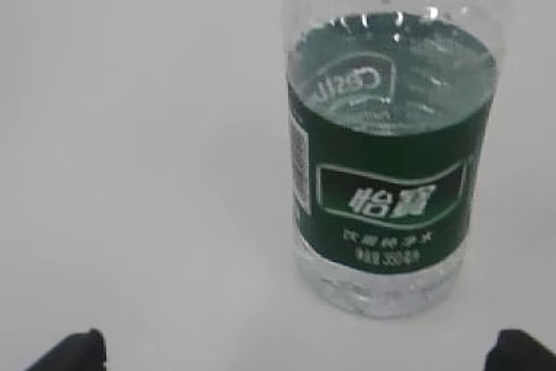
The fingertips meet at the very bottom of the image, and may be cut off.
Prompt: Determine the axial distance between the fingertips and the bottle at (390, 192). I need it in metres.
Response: approx. 0.076 meters

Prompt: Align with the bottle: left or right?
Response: right

